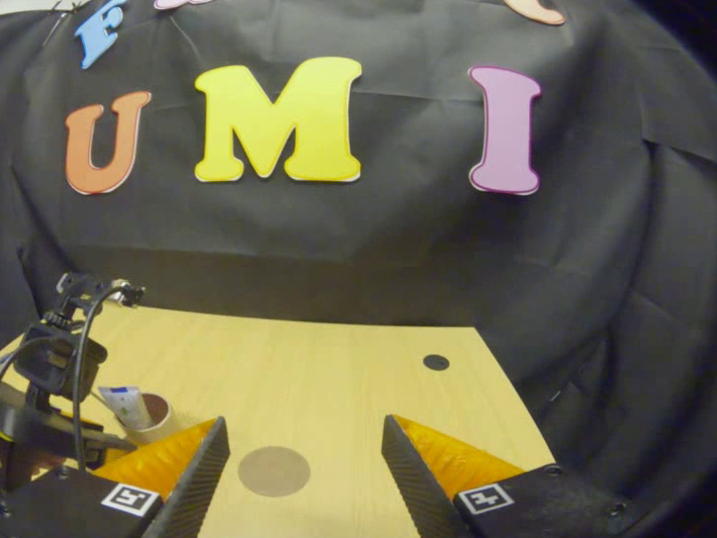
Operator: Which sits in front relative to the camera, the surface at [483, 439] or the surface at [464, 222]?
a) the surface at [464, 222]
b) the surface at [483, 439]
Robot: b
Operator: Which sits in front relative to the camera, the surface at [394, 146] or the surface at [250, 329]?
a) the surface at [394, 146]
b) the surface at [250, 329]
Robot: a
Operator: How far does the surface at [536, 277] lie from the point of view of this shot?
a) 638 mm
b) 1183 mm
c) 4073 mm
d) 2195 mm
Robot: a
